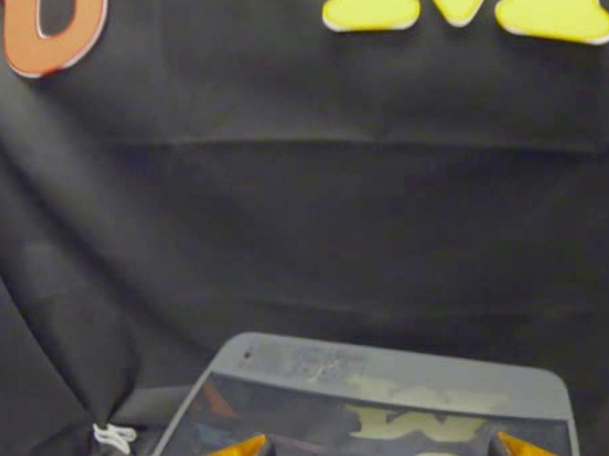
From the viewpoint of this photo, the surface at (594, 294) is 599 millimetres away.
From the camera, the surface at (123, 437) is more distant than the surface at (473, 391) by 663 millimetres.
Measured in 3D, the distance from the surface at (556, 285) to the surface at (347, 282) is 348 millimetres.
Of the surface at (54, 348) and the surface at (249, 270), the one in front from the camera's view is the surface at (249, 270).
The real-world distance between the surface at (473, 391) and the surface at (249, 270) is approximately 482 millimetres.
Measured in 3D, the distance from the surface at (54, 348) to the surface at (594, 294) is 1157 millimetres.
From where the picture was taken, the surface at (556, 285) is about 609 millimetres away.
